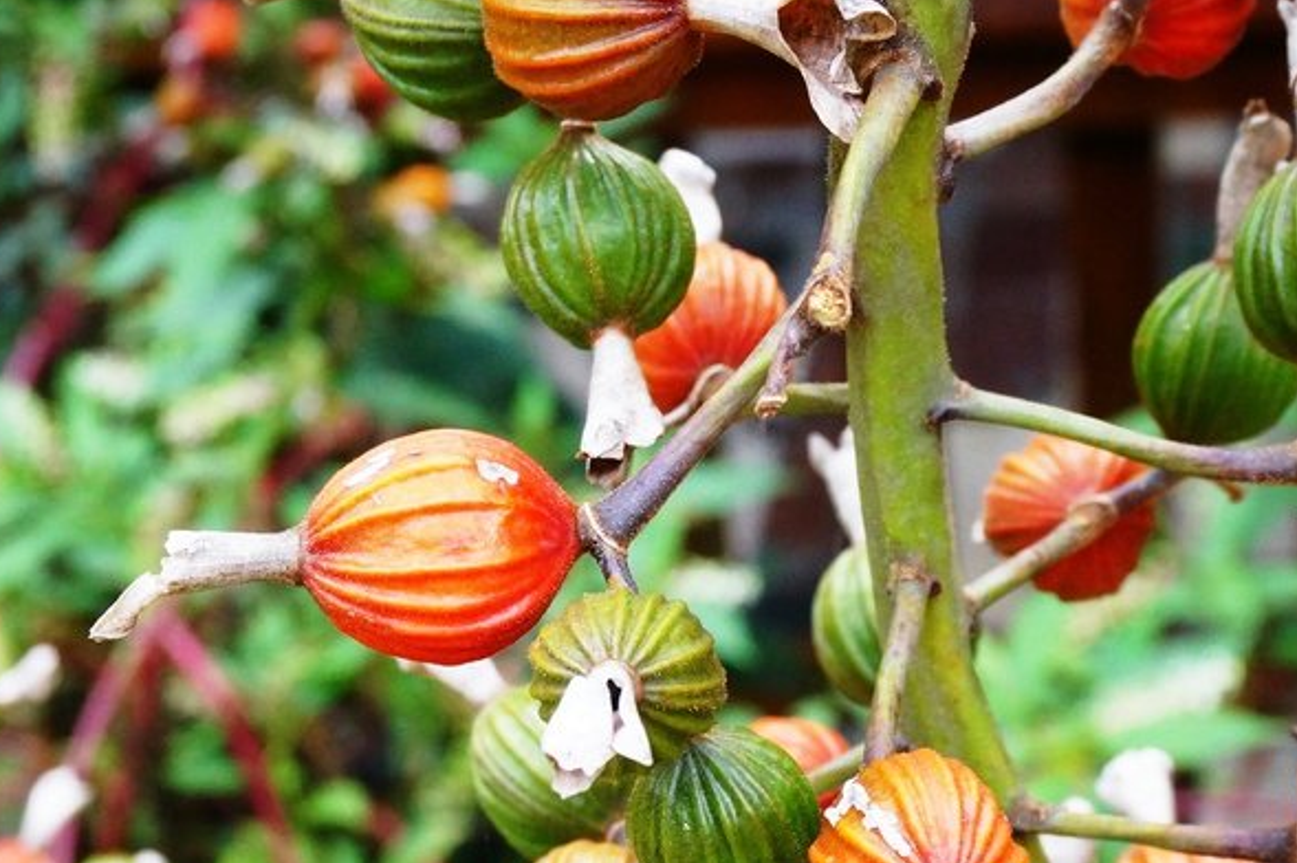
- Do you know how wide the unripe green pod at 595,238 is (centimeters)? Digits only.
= 1.4
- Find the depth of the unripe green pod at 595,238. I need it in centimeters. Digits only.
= 21.7
